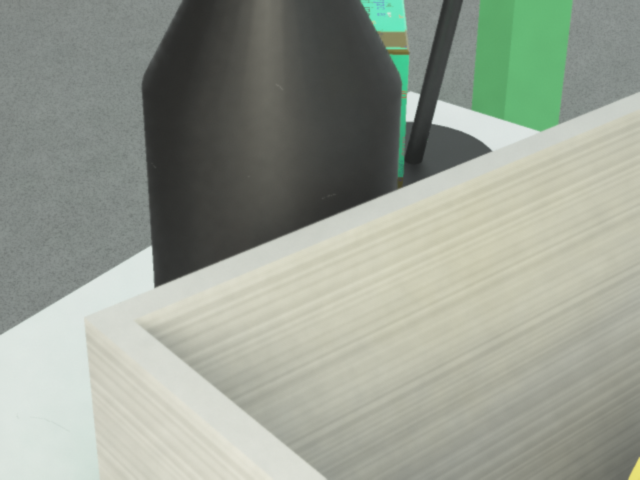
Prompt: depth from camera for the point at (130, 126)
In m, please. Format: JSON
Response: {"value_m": 2.604}

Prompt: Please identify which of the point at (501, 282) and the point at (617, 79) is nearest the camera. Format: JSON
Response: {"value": "point at (501, 282)"}

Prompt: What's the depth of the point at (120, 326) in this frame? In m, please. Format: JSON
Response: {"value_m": 0.338}

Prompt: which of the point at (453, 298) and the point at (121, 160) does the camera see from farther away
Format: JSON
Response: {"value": "point at (121, 160)"}

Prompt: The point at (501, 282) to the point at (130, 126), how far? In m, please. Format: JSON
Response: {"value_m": 2.218}

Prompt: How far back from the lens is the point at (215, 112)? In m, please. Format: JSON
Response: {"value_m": 0.408}

